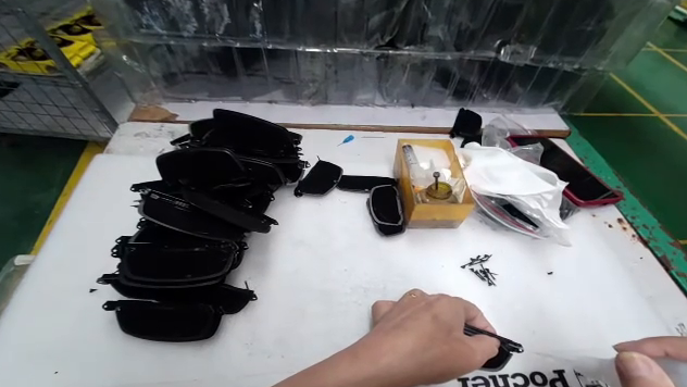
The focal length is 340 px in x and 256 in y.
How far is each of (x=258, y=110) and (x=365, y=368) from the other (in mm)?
479

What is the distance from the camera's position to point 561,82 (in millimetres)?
533

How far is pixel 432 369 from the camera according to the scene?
0.493ft

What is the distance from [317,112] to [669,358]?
50.9cm

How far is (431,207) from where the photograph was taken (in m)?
0.32

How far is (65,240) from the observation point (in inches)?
12.44

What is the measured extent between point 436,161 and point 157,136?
33.6cm

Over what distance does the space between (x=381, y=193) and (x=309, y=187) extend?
3.13 inches

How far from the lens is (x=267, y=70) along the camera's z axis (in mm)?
511

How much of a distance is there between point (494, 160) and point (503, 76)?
0.23 meters

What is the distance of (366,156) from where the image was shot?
452 mm

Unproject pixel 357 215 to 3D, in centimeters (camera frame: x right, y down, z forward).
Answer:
(1.7, 3.1, 36.4)

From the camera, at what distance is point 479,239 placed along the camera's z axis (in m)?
0.34

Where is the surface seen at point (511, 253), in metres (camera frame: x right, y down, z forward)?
(0.173, 0.078, 0.322)

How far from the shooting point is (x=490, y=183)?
1.139 feet

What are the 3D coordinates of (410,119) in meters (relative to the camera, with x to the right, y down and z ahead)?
(0.100, -0.133, 0.531)

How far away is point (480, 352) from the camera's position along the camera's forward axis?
172mm
